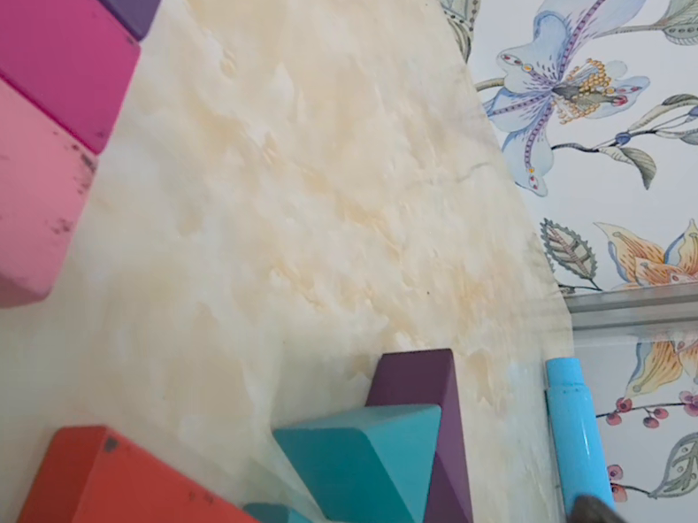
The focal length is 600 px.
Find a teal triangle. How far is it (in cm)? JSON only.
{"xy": [359, 455], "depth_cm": 15.8}
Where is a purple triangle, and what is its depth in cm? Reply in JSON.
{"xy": [412, 377], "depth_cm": 21.7}
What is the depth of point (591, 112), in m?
0.506
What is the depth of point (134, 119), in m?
0.144
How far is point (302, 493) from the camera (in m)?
0.174
